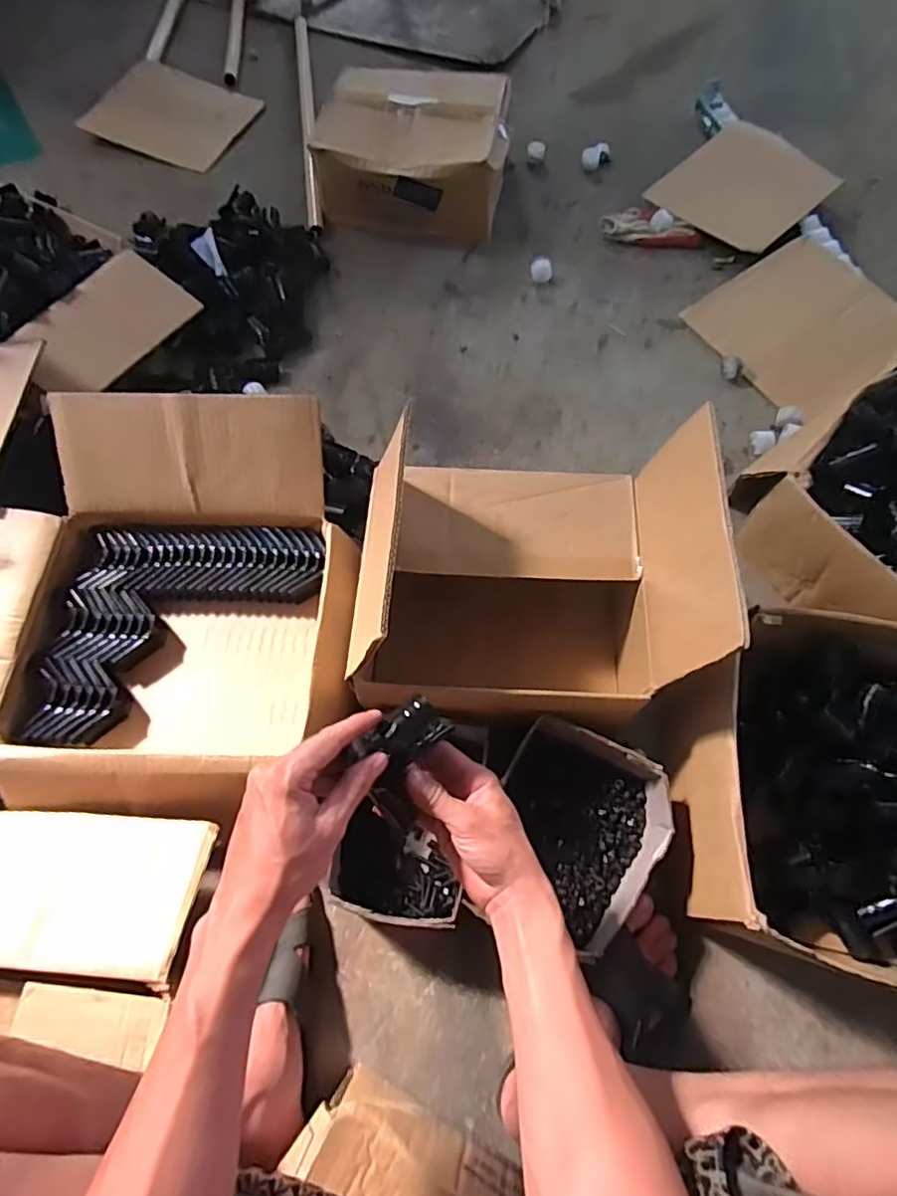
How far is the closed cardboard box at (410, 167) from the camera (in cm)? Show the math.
Opposite edges: (309, 149), (508, 149)
True span: about 37.0 cm
Apparent span = 508 - 309 = 199 px
Focal length: about 600 px
Distance = focal length * true span / apparent span = 600 * 37.0 / 199 = 111.6 cm
